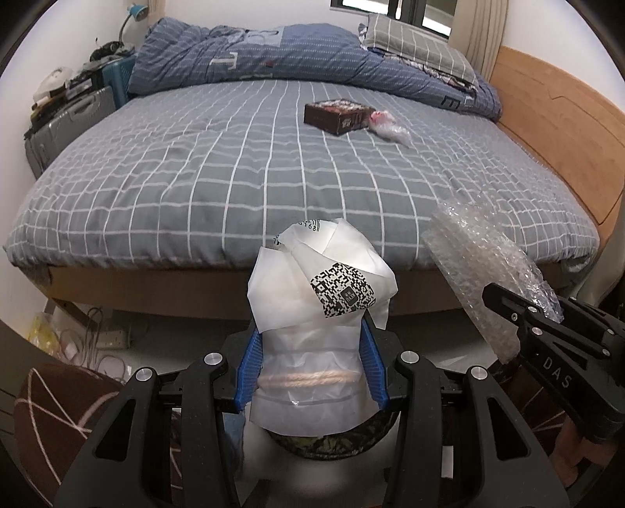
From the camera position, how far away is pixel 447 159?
1.436 ft

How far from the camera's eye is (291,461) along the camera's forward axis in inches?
17.61

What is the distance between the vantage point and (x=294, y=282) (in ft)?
0.315

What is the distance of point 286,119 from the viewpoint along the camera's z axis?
46.7 centimetres

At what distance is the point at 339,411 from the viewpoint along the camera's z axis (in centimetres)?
8.9

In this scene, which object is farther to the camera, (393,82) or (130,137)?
(393,82)

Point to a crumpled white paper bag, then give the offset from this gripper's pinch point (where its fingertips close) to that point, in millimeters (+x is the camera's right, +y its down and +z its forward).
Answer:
(320,297), offset (4, -19, -40)

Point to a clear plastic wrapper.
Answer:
[389,127]

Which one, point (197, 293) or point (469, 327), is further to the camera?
point (469, 327)

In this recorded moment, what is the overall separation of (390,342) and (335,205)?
0.221m

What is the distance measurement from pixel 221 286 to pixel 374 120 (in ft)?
1.441

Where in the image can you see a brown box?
[338, 113]

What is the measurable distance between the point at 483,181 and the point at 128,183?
26.19 inches

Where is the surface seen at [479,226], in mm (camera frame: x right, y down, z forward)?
(136, -24, 156)

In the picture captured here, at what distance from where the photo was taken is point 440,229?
17.8 cm

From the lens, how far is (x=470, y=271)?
0.154 metres

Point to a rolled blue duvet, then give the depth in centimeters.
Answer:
(274, 55), 73.3 centimeters

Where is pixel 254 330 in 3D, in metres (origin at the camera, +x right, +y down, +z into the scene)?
(-0.023, 0.031, 0.096)

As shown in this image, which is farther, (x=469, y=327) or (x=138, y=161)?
(x=469, y=327)

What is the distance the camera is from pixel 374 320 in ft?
0.346

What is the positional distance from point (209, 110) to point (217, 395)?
67.8 cm

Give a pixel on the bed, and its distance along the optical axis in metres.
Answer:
(234,176), 0.293 metres
